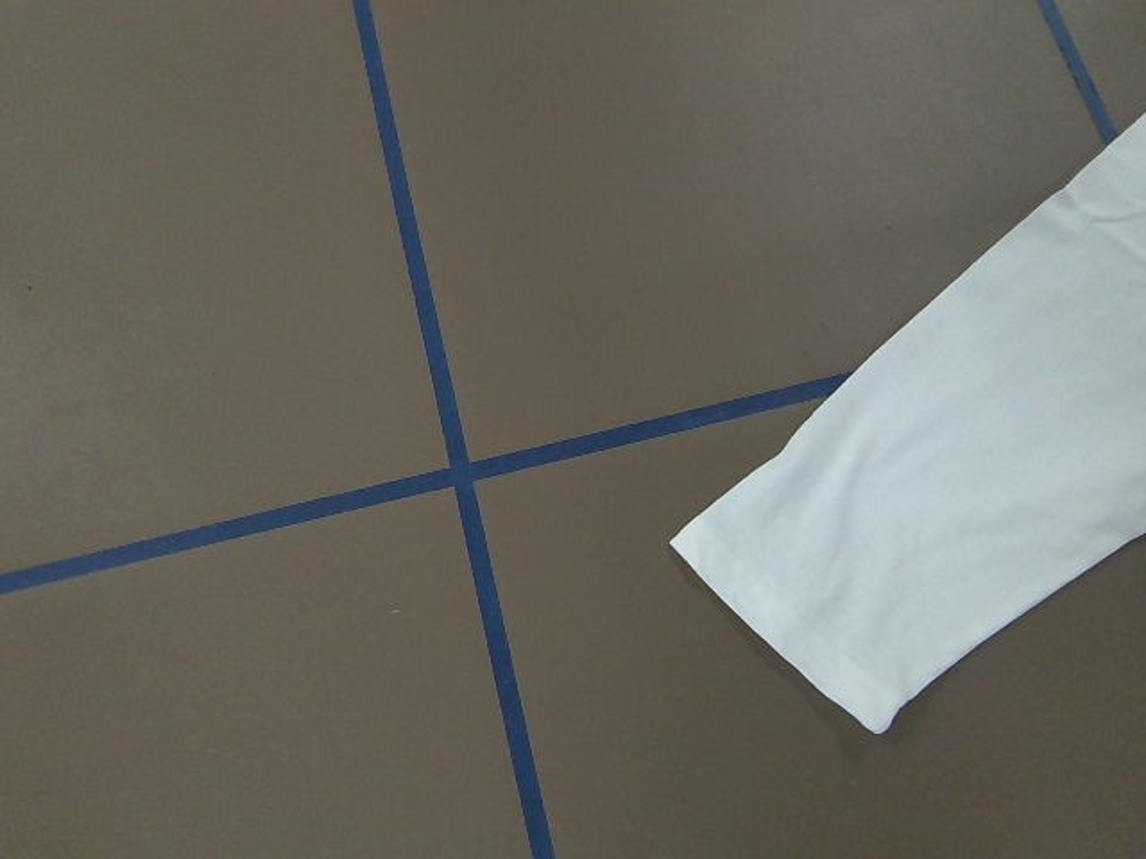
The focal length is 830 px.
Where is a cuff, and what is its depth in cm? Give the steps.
Location: (783, 621)
Endpoints: (685, 527), (891, 719)
Size in the image = sqrt((891 - 685)**2 + (719 - 527)**2) = 282 px
Actual size ~ 13.1 cm
Distance from the camera = focal length * actual size / size in the image = 830 * 13.1 / 282 = 38.6 cm
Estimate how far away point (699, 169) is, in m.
0.470
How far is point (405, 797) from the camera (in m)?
0.387
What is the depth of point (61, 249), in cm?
45.9
